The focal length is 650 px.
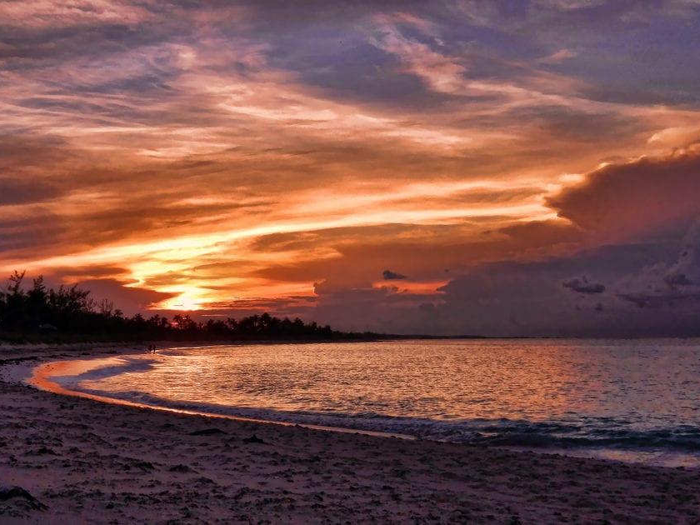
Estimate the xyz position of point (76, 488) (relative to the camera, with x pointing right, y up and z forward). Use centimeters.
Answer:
(-376, -311, 879)

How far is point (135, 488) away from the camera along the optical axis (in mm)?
9339

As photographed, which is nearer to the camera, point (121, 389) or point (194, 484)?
point (194, 484)

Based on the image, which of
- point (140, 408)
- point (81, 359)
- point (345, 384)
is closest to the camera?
point (140, 408)

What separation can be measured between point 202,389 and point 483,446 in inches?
920

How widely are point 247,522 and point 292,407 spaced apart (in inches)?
842

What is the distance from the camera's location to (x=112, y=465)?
10.9m

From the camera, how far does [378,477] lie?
12340mm

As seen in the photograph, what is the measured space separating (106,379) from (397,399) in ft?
68.7

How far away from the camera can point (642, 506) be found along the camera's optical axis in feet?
36.2

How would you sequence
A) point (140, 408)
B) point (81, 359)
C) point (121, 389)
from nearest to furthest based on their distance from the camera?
point (140, 408)
point (121, 389)
point (81, 359)

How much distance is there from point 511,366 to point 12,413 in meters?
65.9

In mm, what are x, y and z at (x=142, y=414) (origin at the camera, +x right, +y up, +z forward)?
(-6687, -4901, 20651)

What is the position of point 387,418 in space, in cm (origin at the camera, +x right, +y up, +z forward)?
(144, -610, 2532)

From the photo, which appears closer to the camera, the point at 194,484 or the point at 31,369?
the point at 194,484

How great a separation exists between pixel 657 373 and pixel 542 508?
188 feet

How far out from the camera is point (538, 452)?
693 inches

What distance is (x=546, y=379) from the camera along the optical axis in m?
52.6

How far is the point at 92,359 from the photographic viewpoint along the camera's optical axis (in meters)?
73.4

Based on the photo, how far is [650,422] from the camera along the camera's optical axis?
2531 centimetres

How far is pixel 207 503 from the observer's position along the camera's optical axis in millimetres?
8858

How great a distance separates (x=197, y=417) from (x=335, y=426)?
16.5 ft
